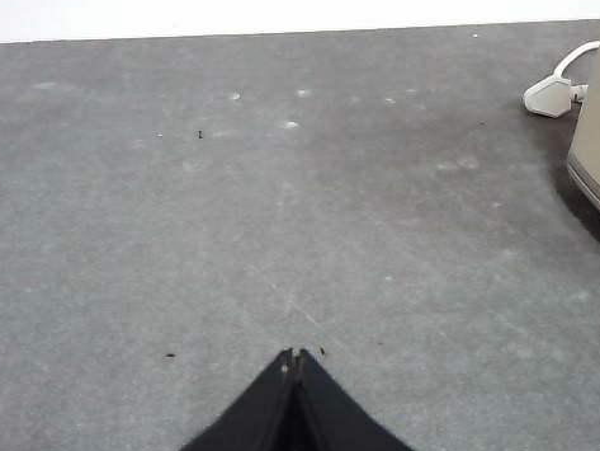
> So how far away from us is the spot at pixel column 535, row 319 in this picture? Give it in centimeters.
~29.0 centimeters.
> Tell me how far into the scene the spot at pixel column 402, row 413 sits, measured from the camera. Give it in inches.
~9.6 inches.
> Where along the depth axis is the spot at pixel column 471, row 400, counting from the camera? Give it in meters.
~0.249 meters.
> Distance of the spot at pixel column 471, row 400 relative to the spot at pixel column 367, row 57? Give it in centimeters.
~45.4 centimeters.
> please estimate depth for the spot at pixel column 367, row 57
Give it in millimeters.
~625 millimeters.
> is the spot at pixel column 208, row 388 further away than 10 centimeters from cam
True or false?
True.
